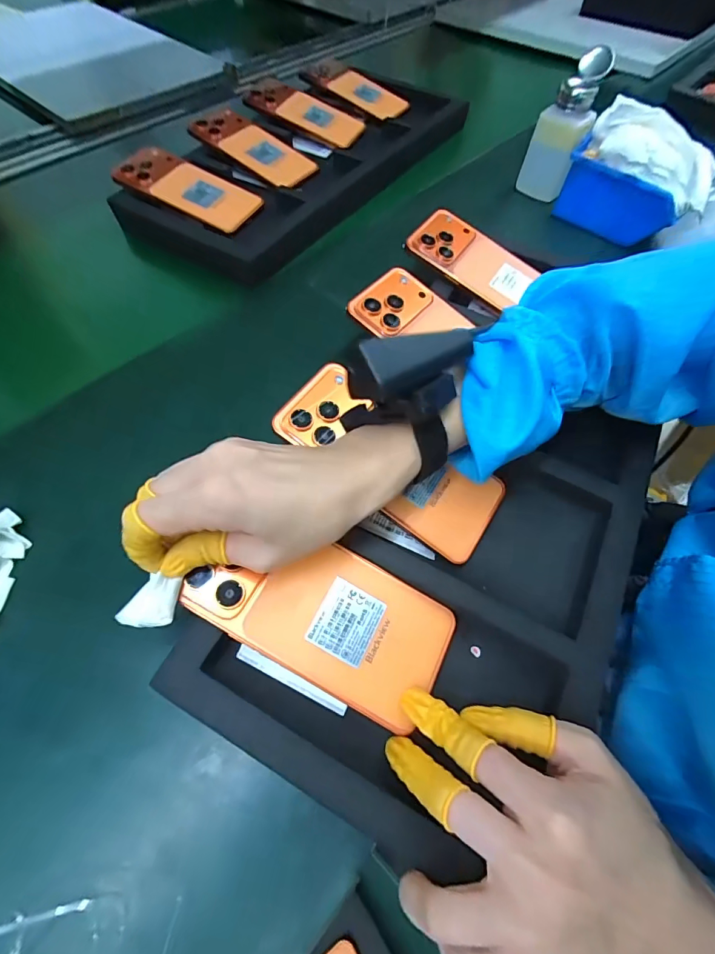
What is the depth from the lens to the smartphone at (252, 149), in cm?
52.5
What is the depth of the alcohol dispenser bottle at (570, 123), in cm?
47.2
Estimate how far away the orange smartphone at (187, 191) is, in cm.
47.5
